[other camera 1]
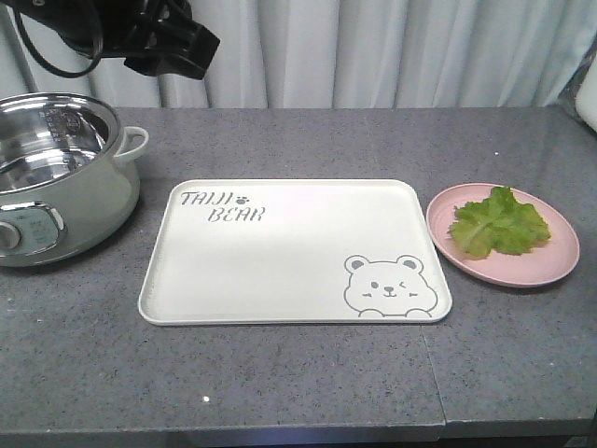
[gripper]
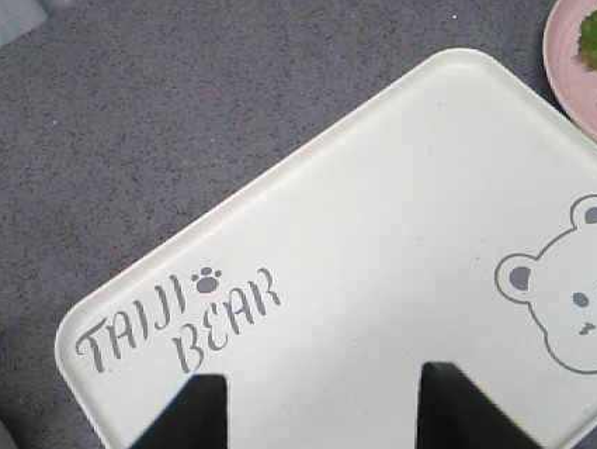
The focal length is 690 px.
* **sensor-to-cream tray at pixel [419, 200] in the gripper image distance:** 46 centimetres
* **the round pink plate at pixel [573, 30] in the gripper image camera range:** 50 centimetres
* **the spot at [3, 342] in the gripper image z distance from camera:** 45 centimetres
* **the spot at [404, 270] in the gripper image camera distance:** 44 centimetres
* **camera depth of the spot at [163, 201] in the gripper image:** 49 centimetres
